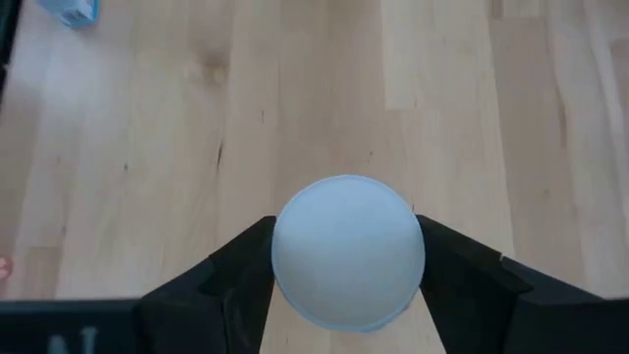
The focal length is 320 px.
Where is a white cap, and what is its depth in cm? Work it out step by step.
Pixel: (286, 245)
Edges: (348, 175), (348, 330)
Apparent span = 330 - 175 = 155 px
Physical span ≈ 4.4 cm
Depth = focal length * physical span / apparent span = 320 * 4.4 / 155 = 9.1 cm
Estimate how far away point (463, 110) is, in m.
0.267
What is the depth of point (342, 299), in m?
0.087
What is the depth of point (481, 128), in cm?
26.3
